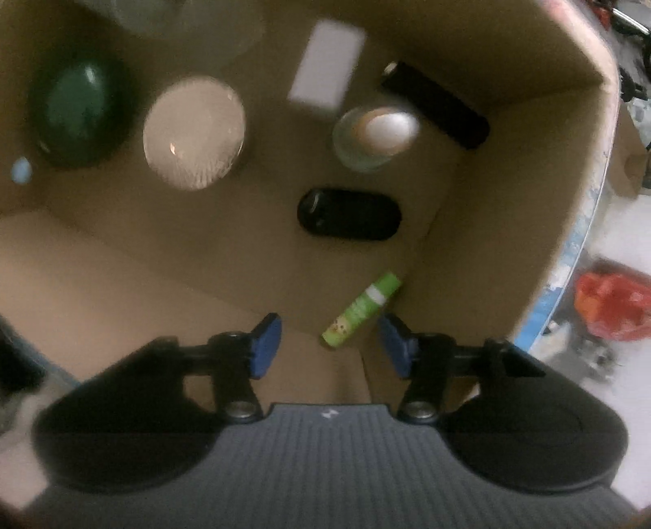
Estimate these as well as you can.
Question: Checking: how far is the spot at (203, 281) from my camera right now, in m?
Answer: 0.214 metres.

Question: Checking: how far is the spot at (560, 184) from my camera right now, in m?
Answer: 0.107 metres.

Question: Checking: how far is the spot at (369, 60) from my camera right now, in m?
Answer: 0.173 metres.

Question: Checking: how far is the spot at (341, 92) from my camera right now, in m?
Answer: 0.155 metres.

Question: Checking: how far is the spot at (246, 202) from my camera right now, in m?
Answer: 0.202 metres.

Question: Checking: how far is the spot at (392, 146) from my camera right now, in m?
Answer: 0.125 metres.

